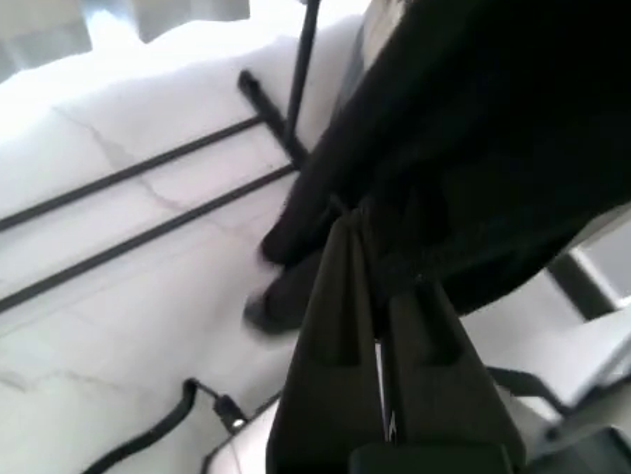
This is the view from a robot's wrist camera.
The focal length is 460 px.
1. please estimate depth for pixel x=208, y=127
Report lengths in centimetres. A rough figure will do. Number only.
99
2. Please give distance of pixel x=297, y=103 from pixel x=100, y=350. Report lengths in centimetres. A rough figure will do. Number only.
56
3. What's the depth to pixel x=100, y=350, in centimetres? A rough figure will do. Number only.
76
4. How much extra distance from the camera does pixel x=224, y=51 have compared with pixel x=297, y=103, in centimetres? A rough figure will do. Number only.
21
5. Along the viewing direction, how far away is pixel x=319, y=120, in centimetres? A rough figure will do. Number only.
107
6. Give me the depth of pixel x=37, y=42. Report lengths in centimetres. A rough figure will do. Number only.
97
